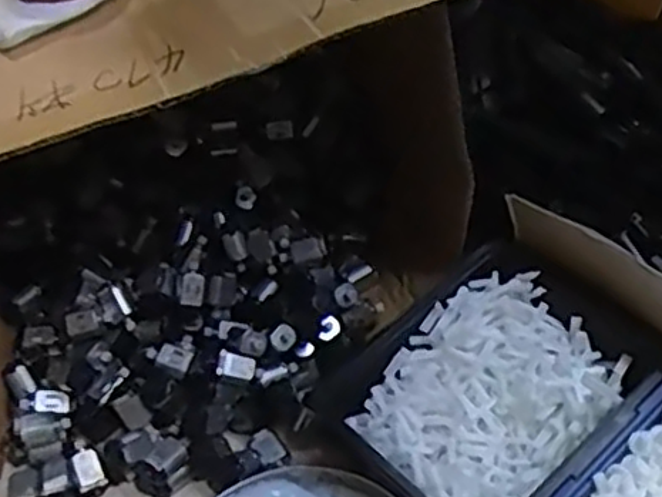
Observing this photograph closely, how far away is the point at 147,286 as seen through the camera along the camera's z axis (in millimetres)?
556

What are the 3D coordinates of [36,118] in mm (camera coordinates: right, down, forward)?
(-144, -63, 427)

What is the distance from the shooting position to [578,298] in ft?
1.668

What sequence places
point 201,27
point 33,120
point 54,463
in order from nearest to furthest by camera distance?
point 33,120
point 201,27
point 54,463

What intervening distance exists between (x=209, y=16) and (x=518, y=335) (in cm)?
25.8

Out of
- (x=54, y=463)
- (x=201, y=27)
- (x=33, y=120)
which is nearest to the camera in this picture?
(x=33, y=120)

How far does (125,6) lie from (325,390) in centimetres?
25.4

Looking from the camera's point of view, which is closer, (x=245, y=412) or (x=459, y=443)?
(x=459, y=443)

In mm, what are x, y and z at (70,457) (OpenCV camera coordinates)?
(-156, 126, 523)

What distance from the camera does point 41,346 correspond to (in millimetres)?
577

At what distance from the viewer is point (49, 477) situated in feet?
1.705

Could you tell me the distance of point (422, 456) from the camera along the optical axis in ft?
1.572

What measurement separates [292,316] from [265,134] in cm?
16.0

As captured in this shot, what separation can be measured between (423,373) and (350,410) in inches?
1.91

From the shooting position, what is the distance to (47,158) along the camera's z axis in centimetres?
62.1

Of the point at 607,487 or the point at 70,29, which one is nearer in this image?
the point at 607,487

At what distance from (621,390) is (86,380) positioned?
0.319 m

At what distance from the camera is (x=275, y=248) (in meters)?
0.569

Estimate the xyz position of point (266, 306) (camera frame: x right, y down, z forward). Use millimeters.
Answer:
(-42, 39, 572)

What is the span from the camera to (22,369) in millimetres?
556

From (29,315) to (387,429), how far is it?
0.262 metres

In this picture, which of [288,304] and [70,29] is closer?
[70,29]

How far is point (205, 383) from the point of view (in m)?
0.523
